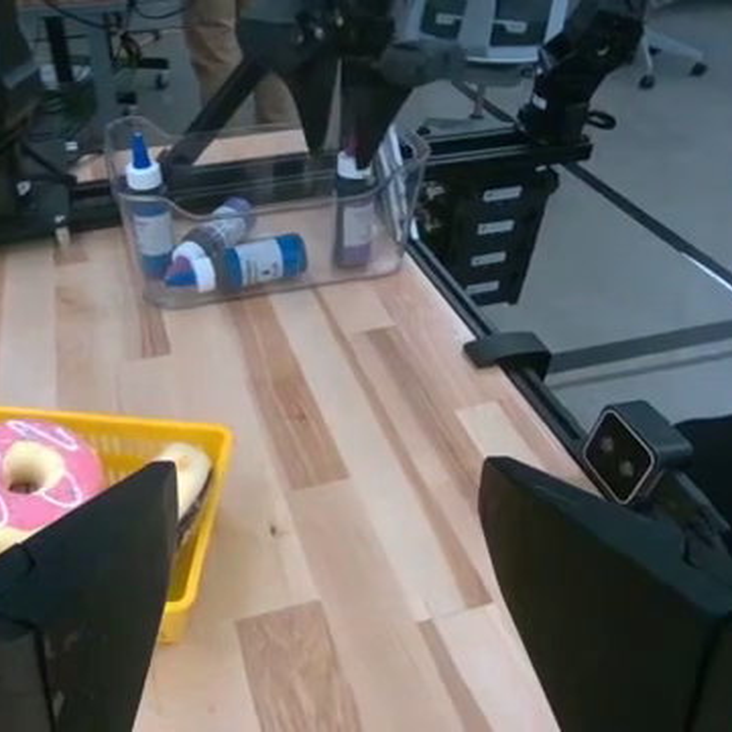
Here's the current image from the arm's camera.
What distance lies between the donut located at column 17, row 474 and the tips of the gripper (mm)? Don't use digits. Two hundred seventy-five millimetres
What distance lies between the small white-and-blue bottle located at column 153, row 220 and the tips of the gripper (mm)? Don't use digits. Four hundred thirty-six millimetres
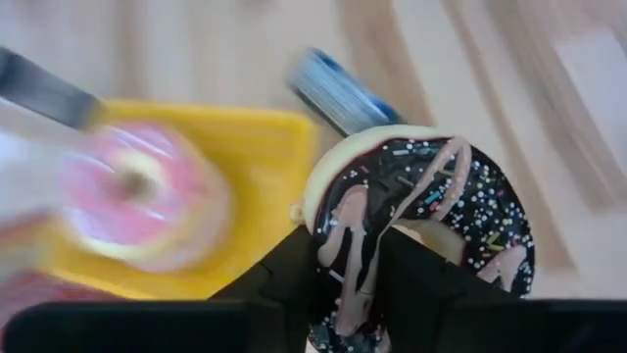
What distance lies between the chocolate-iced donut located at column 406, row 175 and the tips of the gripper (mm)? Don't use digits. Thirty-three millimetres
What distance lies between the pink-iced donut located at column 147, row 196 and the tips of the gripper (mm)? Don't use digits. One hundred twenty-eight millimetres
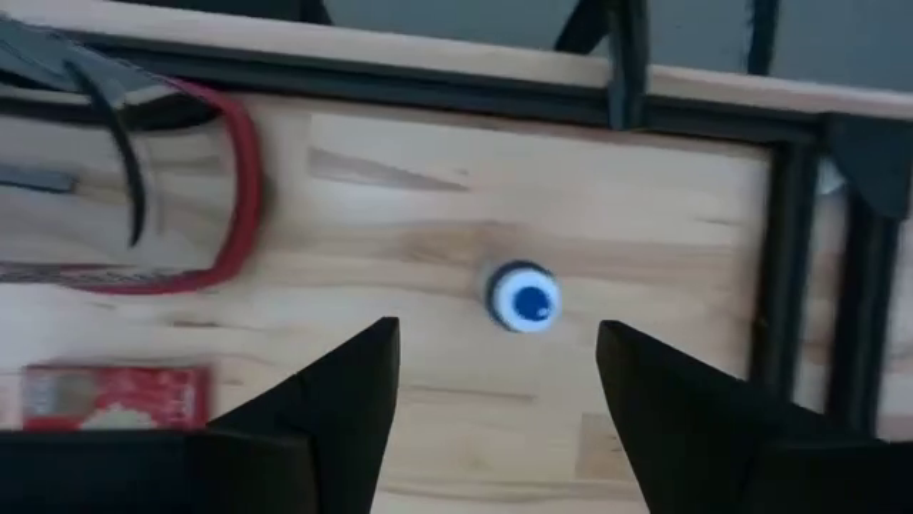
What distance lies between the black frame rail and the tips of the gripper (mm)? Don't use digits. Three hundred twenty millimetres
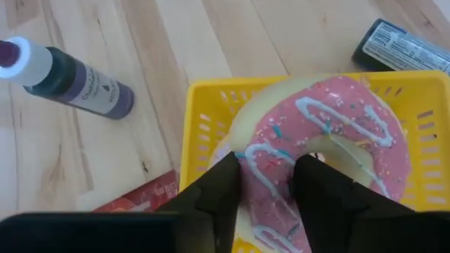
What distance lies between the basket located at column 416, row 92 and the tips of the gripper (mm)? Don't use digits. One hundred one millimetres
